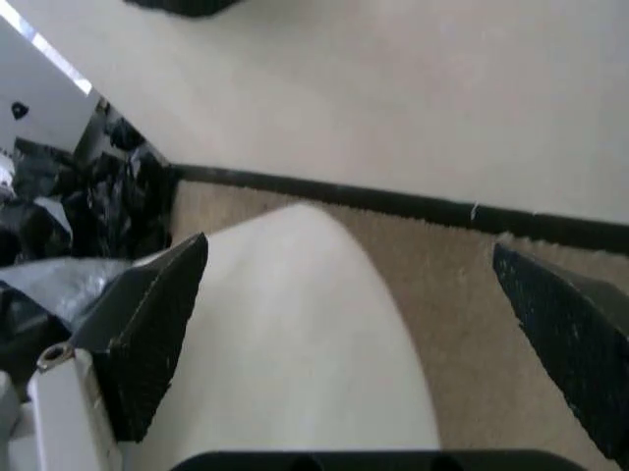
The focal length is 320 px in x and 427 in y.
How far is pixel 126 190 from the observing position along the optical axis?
34.12 inches

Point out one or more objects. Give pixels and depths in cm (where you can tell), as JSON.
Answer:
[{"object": "dark skirting board", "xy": [393, 206]}, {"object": "carpet", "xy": [452, 295], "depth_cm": 50.4}]

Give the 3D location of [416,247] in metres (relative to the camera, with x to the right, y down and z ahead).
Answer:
(0.185, 0.014, 0.557)

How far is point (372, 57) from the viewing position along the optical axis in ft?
1.135

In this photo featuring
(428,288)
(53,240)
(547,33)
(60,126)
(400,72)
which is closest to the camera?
(547,33)

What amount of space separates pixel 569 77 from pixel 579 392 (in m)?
0.271

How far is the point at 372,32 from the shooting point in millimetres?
319

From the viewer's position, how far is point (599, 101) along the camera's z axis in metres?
0.270

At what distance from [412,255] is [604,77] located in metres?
0.331

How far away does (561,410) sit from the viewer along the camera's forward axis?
39.7 cm

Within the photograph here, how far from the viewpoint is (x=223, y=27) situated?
1.333ft

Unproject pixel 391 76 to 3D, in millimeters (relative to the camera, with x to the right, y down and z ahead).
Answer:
(91, -135, 354)

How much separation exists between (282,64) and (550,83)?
11.56 inches

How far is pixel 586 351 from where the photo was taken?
0.260 feet

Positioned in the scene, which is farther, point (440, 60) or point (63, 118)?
point (63, 118)

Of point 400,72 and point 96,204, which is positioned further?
point 96,204

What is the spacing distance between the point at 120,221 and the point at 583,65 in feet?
3.052

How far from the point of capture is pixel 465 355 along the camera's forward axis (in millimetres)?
469
